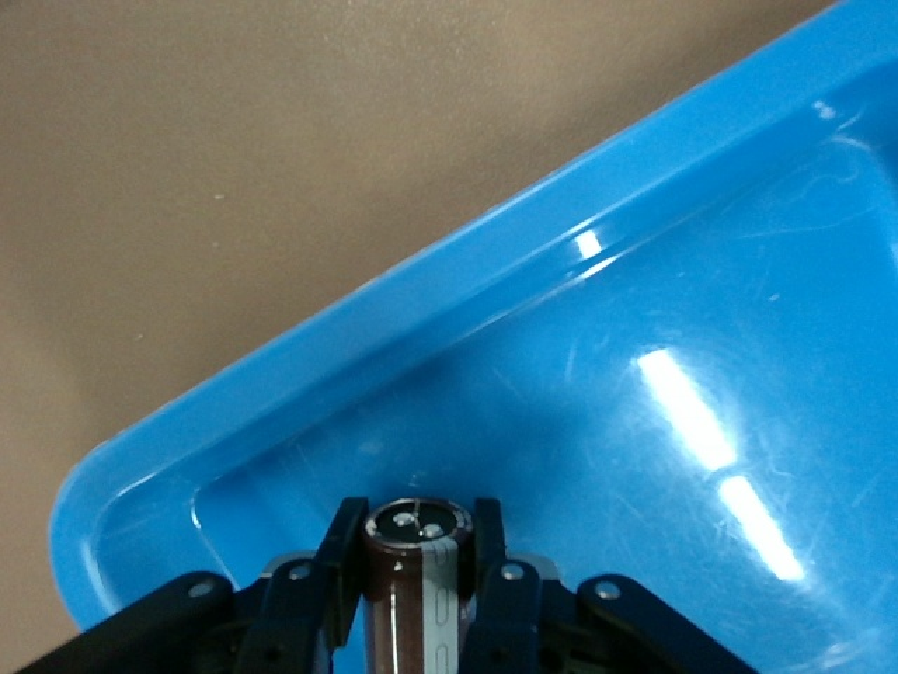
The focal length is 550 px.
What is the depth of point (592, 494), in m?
0.15
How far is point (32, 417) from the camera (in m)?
0.17
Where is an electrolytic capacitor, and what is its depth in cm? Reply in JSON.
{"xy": [416, 572], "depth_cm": 12.9}
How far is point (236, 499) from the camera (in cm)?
16.5
